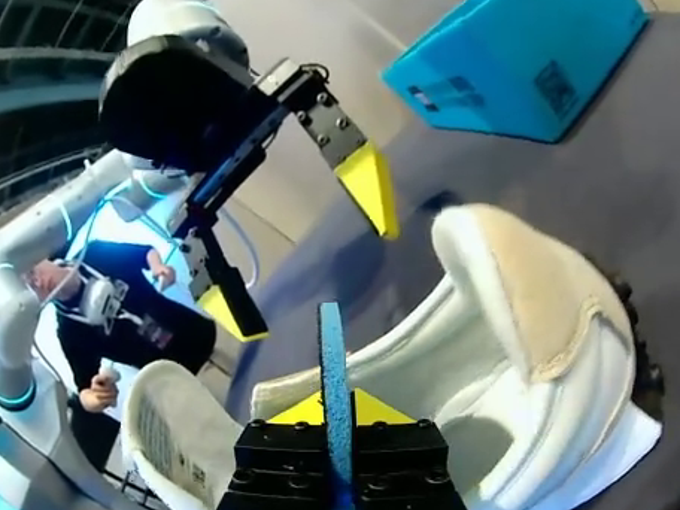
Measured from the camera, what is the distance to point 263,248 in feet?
6.77

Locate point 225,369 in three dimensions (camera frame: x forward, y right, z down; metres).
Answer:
(1.157, -0.466, 0.457)

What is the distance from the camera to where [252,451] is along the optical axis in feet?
0.22

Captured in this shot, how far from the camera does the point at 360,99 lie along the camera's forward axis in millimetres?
1462

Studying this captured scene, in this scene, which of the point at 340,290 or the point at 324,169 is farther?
the point at 324,169

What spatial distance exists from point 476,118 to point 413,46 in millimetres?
273

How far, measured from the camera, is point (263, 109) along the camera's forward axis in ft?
0.52

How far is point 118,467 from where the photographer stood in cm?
153.5

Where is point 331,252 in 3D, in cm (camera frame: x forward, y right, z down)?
(56.5, -1.5, -0.4)

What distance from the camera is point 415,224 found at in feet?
1.21

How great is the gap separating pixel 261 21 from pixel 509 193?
63.49 inches

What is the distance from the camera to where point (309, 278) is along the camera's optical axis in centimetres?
58.4

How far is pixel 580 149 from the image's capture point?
0.645 feet

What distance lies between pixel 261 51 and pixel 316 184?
0.79m

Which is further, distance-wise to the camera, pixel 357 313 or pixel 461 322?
pixel 357 313

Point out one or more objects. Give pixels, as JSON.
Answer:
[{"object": "insole", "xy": [333, 358]}]

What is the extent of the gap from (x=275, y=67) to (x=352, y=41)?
5.259ft

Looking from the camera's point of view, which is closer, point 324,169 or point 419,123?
point 419,123
